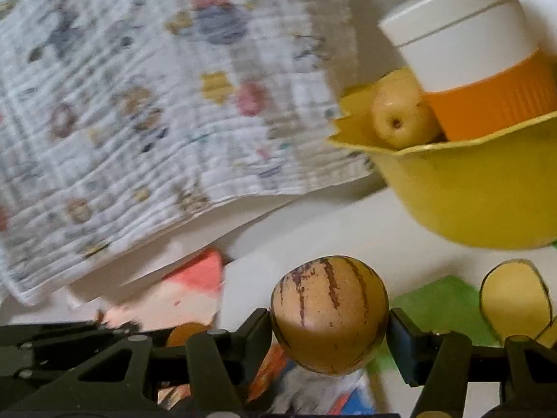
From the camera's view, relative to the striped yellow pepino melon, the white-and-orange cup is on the right.
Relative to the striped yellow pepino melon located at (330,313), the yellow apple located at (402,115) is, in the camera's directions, 4.7 cm right, 10.4 cm up and 9.9 cm forward.
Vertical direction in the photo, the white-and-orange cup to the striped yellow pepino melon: down.
